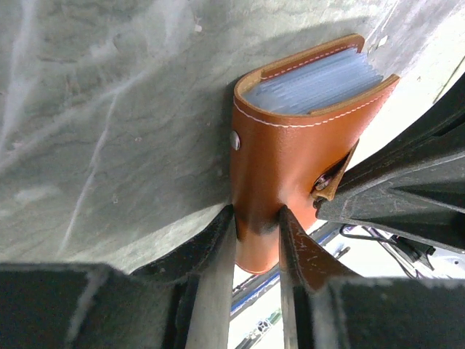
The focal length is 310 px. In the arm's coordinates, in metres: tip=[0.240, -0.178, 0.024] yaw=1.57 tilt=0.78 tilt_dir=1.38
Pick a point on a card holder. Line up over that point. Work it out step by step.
Card holder: at (285, 153)
Where the gripper would land: (260, 213)
Offset right in the picture ≈ 0.007 m
Offset up in the picture ≈ 0.049 m
Picture right, in the arm's axes = (cos(yaw), sin(yaw)) = (cos(1.57), sin(1.57)) = (0.001, 1.000)
Picture up, in the arm's axes = (-sin(yaw), cos(yaw)) = (-1.000, 0.001)
Move = offset right × picture right + offset up × picture up = 0.007 × (0.001, 1.000) + 0.049 × (-1.000, 0.001) = (-0.049, 0.007) m
Target = tip + move = (0.240, -0.178) + (-0.049, 0.007) = (0.191, -0.171) m
Length of the move = √((-0.049)² + 0.007²) = 0.049 m
Already lined up (within 0.02 m)? 0.049 ≥ 0.02, so no
